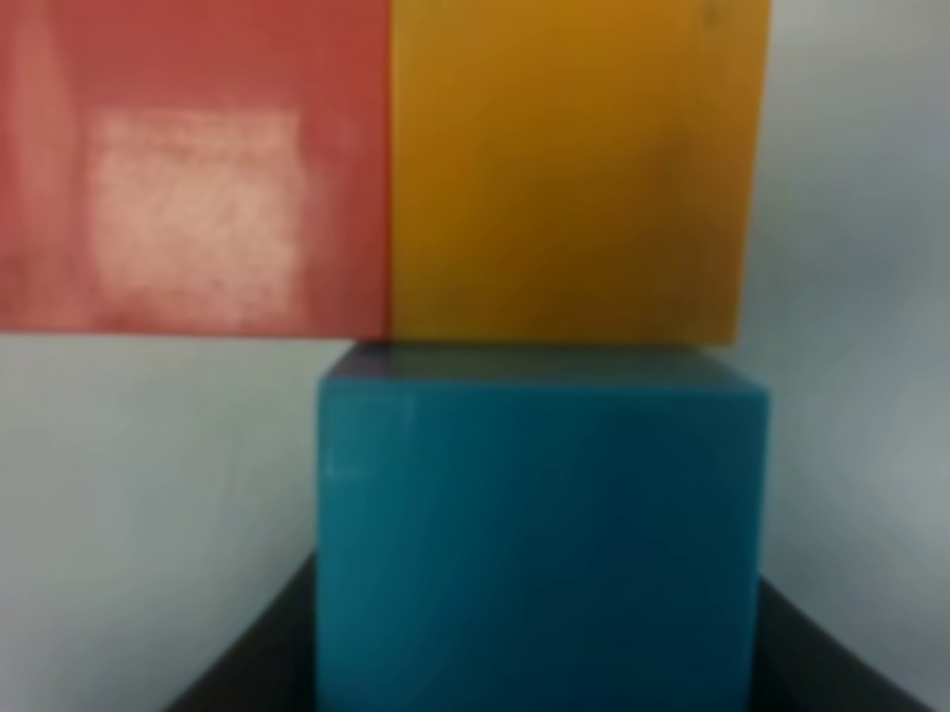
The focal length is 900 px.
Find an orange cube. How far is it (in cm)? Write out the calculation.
Location: (579, 169)
Edges: (393, 171), (752, 172)
Span in pixels = √((752 − 393)² + (172 − 171)²) = 359 px
Real span ≈ 4.1 cm
Distance from the camera = focal length × real span / span in pixels = 900 × 4.1 / 359 = 10.3 cm
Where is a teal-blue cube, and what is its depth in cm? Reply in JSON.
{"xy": [542, 519], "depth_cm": 9.1}
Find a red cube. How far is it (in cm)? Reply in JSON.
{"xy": [195, 165], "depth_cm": 10.2}
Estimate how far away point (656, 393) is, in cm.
8.8
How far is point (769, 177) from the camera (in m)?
0.14
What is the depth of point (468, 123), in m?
0.10
